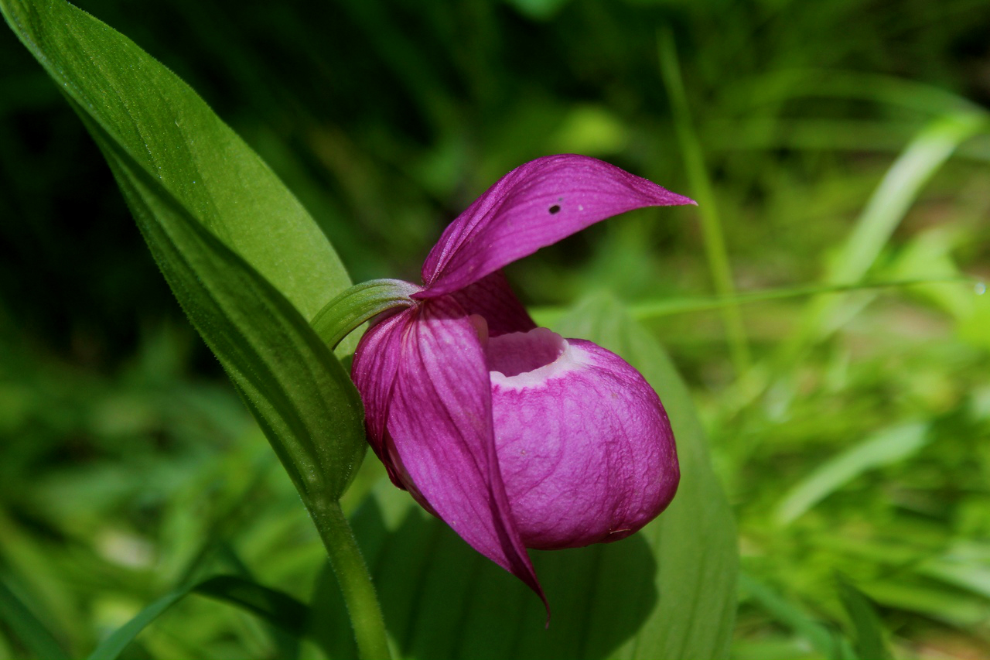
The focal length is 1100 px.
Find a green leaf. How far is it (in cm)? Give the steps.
Location: (577, 584)
Edges: (313, 631), (728, 512)
Size in pixels = √((728 − 313)² + (631 − 512)²) = 432 px
True size ≈ 7.3 cm
Depth = focal length × true size / size in pixels = 1100 × 7.3 / 432 = 18.6 cm
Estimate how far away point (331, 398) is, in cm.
14.4
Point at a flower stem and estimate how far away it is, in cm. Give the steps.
Location: (353, 579)
Edges: (325, 502), (380, 659)
Size in pixels = √((380 − 325)² + (659 − 502)²) = 166 px
True size ≈ 2.4 cm
Depth = focal length × true size / size in pixels = 1100 × 2.4 / 166 = 15.9 cm
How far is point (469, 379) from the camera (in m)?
0.141
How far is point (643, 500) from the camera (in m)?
0.144
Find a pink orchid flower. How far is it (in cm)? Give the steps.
Location: (515, 384)
Edges: (507, 175), (543, 599)
Size in pixels = √((543 − 507)² + (599 − 175)²) = 426 px
True size ≈ 5.5 cm
Depth = focal length × true size / size in pixels = 1100 × 5.5 / 426 = 14.2 cm
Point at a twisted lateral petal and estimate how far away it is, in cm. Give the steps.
Location: (453, 434)
Edges: (418, 309), (545, 600)
Size in pixels = √((545 − 418)² + (600 − 309)²) = 318 px
True size ≈ 4.1 cm
Depth = focal length × true size / size in pixels = 1100 × 4.1 / 318 = 14.2 cm
